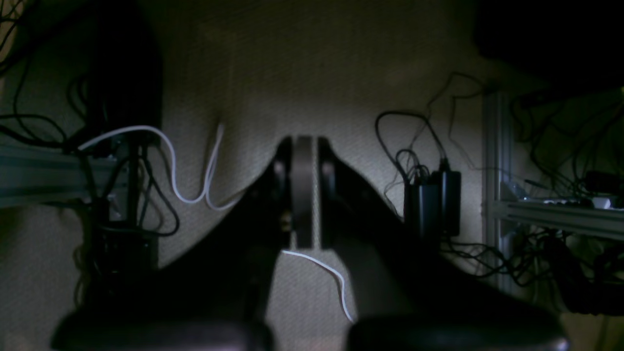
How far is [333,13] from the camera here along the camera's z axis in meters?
0.753

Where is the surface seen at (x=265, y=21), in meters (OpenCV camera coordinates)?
(-0.121, -0.403, 0.693)

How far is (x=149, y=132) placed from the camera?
57.5 centimetres

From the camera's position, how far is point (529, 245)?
0.855 meters

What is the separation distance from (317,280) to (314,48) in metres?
0.636

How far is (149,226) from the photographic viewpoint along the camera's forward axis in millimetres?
603

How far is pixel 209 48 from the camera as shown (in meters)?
0.649

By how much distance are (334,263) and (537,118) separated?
2.818ft

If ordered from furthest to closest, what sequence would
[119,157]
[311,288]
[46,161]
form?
[311,288] > [119,157] > [46,161]

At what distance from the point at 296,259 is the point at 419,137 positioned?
52.6cm

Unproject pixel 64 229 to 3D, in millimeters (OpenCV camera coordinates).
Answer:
(-524, 114, 558)

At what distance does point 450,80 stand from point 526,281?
2.314 ft

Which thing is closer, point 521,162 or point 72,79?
point 72,79

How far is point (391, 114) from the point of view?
0.809 meters

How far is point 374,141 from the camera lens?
0.789 metres

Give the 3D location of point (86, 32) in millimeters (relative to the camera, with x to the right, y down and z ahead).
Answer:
(-489, -309, 570)

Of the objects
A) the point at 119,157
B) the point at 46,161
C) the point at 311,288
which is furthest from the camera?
the point at 311,288

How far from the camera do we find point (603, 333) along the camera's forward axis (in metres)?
1.029

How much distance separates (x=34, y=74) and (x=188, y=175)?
360 mm

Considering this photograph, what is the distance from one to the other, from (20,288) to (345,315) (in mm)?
748

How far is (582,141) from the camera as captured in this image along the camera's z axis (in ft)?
3.257

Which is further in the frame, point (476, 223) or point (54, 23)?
point (476, 223)

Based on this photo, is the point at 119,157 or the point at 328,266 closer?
the point at 119,157
